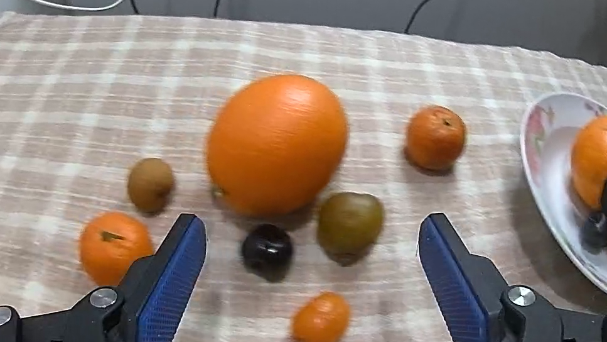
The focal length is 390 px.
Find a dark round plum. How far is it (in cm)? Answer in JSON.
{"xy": [265, 248], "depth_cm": 16.5}
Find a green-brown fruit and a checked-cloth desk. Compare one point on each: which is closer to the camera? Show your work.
Green-brown fruit: pixel (350, 225), depth: about 17.4 cm
Checked-cloth desk: pixel (26, 104), depth: about 21.5 cm
Compare the depths: 17.4 < 21.5
Answer: green-brown fruit
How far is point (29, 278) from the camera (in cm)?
14.3
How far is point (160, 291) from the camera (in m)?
0.078
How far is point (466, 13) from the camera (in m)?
0.495
